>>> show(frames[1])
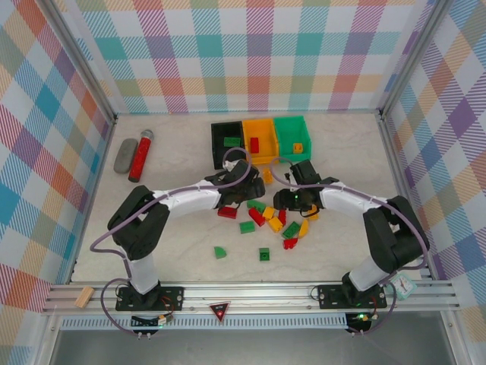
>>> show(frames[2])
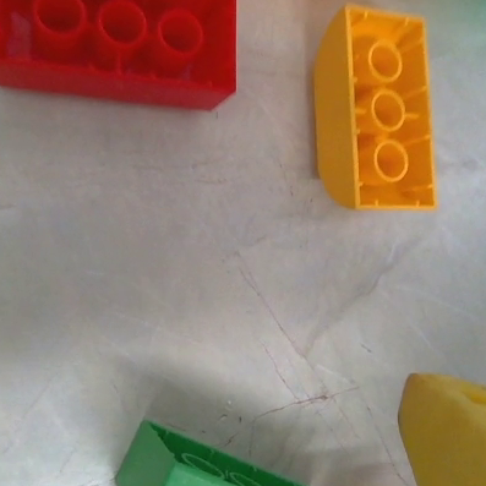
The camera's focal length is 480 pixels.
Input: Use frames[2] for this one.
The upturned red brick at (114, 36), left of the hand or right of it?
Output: left
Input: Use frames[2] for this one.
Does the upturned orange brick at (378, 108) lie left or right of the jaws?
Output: right
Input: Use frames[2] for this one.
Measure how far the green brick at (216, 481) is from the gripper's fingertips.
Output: 3.6 cm
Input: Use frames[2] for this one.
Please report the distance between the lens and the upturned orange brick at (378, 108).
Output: 15.6 cm
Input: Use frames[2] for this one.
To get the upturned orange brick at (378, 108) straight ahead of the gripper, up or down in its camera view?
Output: up
